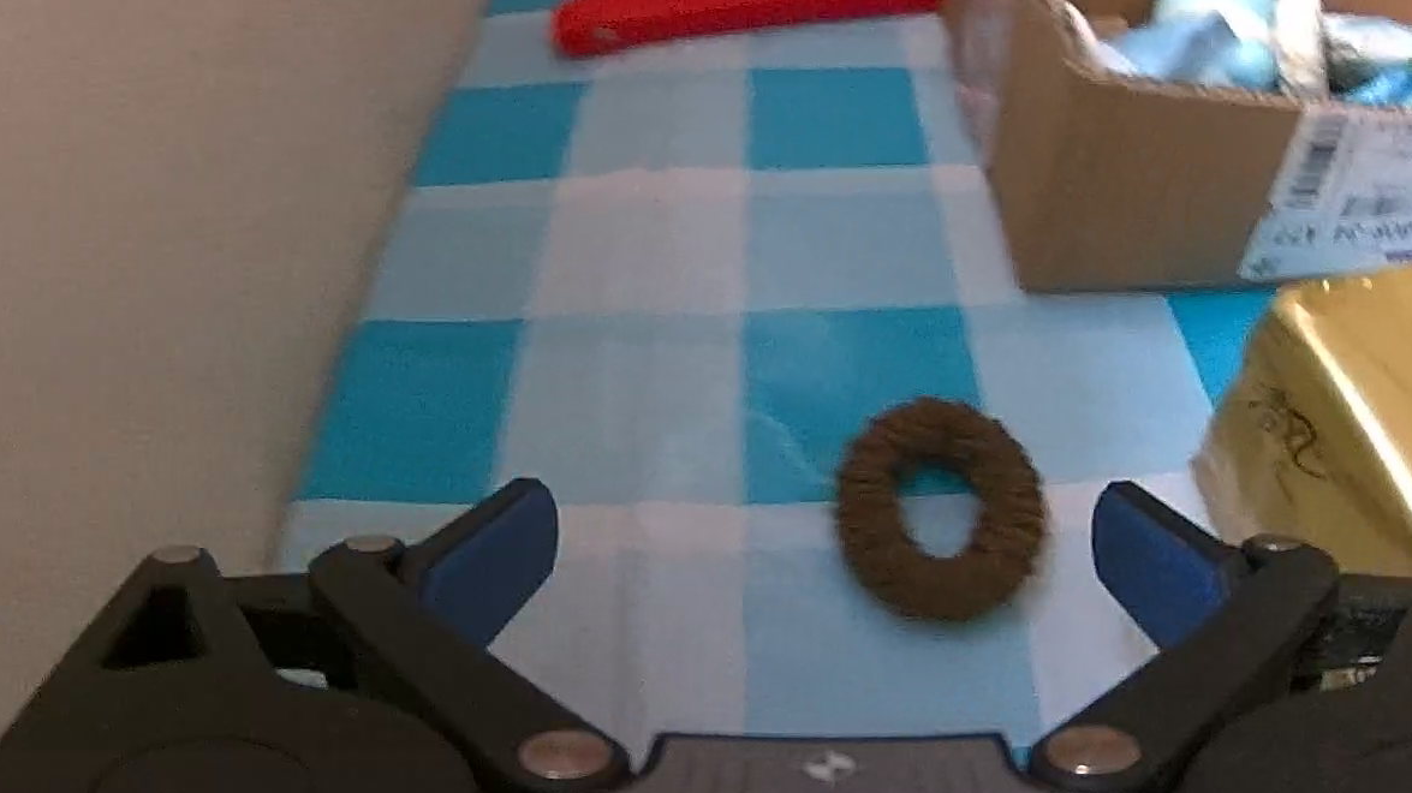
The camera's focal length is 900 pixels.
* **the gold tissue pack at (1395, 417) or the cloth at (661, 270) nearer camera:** The gold tissue pack.
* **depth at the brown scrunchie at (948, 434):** 188 mm.
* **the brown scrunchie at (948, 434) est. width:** 43 mm.
